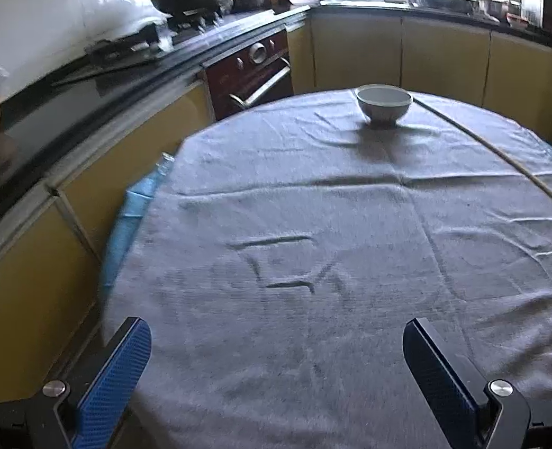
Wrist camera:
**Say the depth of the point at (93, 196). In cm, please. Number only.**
44.3

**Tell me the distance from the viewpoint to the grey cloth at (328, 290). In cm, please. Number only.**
33.9

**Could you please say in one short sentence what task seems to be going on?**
The gripper may be about to handle something on the cloth-covered surface, but the exact task isn't clear.

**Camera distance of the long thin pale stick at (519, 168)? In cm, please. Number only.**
46.4

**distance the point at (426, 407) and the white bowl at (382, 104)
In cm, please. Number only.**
51.3

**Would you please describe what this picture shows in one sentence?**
Two gripper fingers face a surface covered with a wrinkled grey cloth, with a white bowl and a long thin stick on it, in a kitchen with yellowish cabinets and dark counters.

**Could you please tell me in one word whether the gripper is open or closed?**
Open

